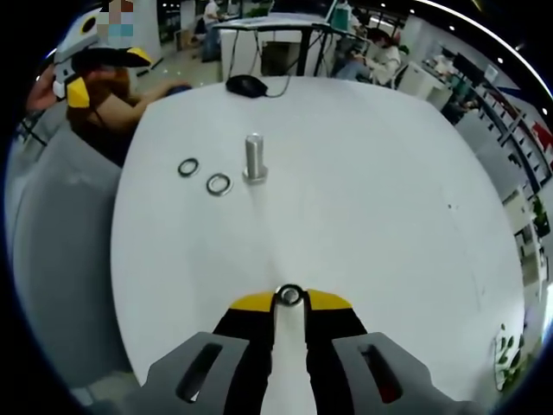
From the camera's point of view, which is nearer: the spot at (397,286) or the small washer at (289,290)? Answer in a sentence.
The small washer at (289,290) is nearer.

Estimate how far from the lens the spot at (241,215) is. Answer in a sentence.
That's 21.4 cm.

If I'm looking through this camera, how far away is the spot at (352,100)? Tell me briefly.
38.9 cm.

how far between the small washer at (289,290) and the spot at (241,215)
Answer in a sentence.
The distance is about 11.6 cm.

How far does the camera sit from the spot at (311,64)? Answer in a sentence.
The spot at (311,64) sits about 146.1 cm away.

Give me the range from the camera to the spot at (396,307). Answer in a sentence.
It's roughly 17.4 cm from the lens.

